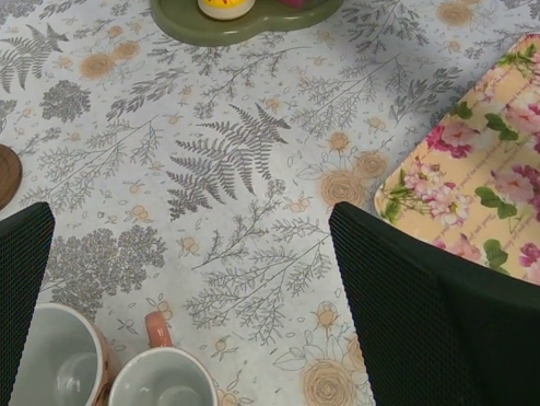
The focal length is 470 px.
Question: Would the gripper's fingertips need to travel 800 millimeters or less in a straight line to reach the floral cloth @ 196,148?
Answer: Yes.

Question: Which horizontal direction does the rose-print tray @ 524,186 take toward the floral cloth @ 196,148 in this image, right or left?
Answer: Left.

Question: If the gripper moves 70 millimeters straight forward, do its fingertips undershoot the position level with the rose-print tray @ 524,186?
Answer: Yes.

